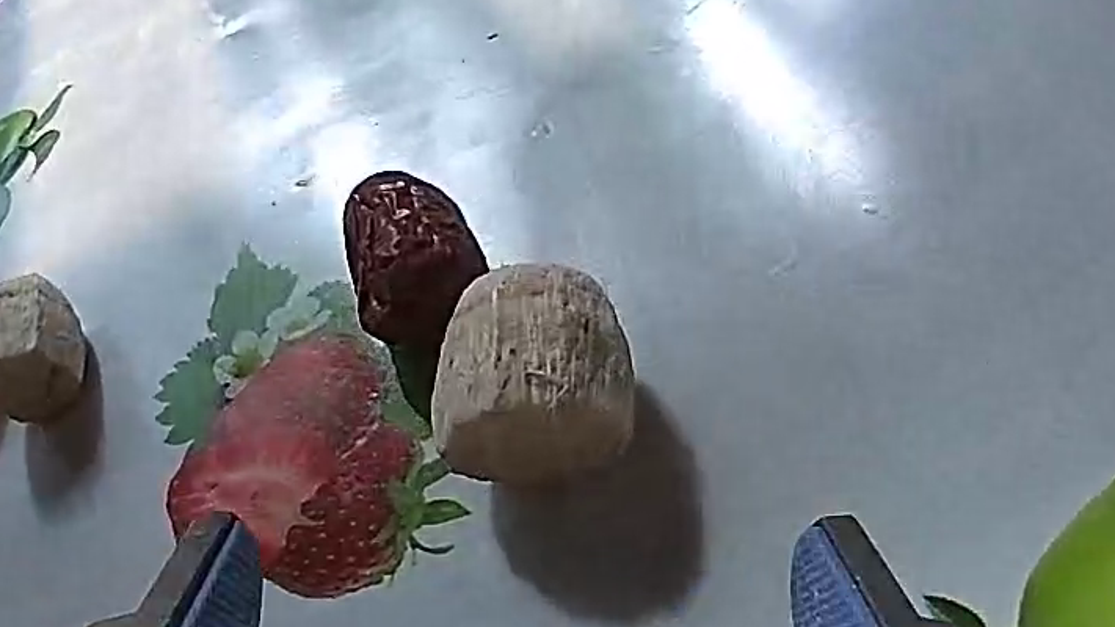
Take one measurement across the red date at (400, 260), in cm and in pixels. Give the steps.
True size ~ 3.0 cm
Edge pixels: (360, 326), (443, 192)
Size in pixels = sqrt((443 - 360)**2 + (326 - 192)**2) = 158 px
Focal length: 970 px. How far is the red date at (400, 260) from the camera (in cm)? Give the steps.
Depth = focal length * true size / size in pixels = 970 * 3.0 / 158 = 18.4 cm
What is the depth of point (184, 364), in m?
0.213
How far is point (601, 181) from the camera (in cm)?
20.5
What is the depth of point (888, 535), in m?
0.140
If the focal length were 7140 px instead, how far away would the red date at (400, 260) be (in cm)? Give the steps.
Depth = focal length * true size / size in pixels = 7140 * 3.0 / 158 = 135.6 cm
